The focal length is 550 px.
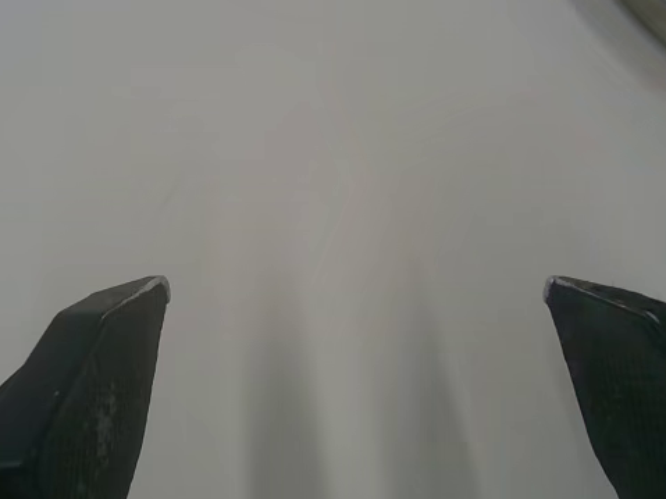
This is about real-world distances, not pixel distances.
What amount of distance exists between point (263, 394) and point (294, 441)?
14 millimetres

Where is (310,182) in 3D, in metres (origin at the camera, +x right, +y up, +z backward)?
(-0.007, 0.020, -0.164)

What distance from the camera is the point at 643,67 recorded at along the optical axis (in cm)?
17.4

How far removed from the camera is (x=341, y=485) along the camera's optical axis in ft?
0.424

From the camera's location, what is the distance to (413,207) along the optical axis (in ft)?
0.517

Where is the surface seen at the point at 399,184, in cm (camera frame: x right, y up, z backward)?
(1.9, 1.9, -16.1)

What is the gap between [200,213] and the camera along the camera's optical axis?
163 mm

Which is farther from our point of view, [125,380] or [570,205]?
[570,205]

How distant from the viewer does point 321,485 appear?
0.425ft

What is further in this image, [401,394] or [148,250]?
[148,250]

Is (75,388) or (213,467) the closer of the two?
(75,388)

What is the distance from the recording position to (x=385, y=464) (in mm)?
130

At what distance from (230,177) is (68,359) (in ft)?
0.357

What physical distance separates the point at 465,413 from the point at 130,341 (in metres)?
0.085

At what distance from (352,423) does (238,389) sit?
0.030 metres

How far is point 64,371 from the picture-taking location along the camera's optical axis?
6.2 centimetres

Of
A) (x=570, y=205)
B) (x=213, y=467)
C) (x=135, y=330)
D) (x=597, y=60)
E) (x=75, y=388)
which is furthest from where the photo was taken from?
(x=597, y=60)

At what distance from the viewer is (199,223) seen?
0.162 metres

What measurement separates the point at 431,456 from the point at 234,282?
68 millimetres

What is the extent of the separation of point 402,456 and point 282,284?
0.177ft

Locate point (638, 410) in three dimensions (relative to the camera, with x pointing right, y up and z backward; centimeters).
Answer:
(4.2, -2.2, -7.6)

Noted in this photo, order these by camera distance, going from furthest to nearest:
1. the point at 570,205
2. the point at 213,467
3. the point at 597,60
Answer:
the point at 597,60 > the point at 570,205 > the point at 213,467

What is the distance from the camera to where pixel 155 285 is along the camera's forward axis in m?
0.093
